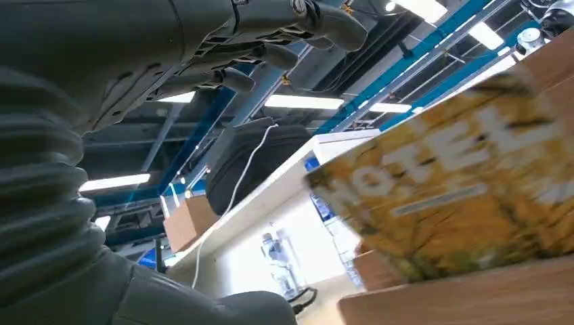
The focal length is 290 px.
Find the depth of pixel [256, 156]. Tell me briefly. Answer: Close to 61.2 cm.
Estimate how far pixel [265, 133] lies from pixel [285, 152] in the physical scene. Tell me briefly. Answer: About 6.1 cm apart.
Could you estimate how far pixel [265, 133] is from the camera? Tell me briefly. Answer: It's roughly 62.6 cm from the lens.
Does pixel [285, 152] sit beyond the 81 cm mark from the camera? Write 1 for yes and 0 for no. Answer: 0
I'd like to know the distance between pixel [244, 160] and pixel [256, 156]. Tell me briefly. Answer: 2.8 cm or so.
Where along the depth axis is pixel [244, 160], counting from the camera? Tell me briefly. Answer: Roughly 61.7 cm.
